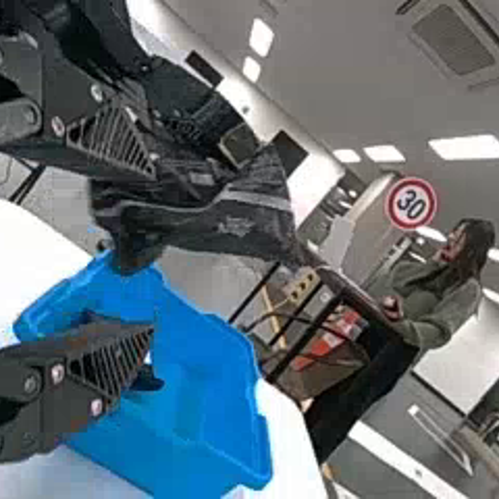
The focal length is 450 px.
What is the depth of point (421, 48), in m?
3.46
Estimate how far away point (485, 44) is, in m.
2.92
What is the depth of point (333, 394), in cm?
211.2
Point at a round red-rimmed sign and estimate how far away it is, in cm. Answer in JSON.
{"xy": [410, 204], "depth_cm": 396.0}
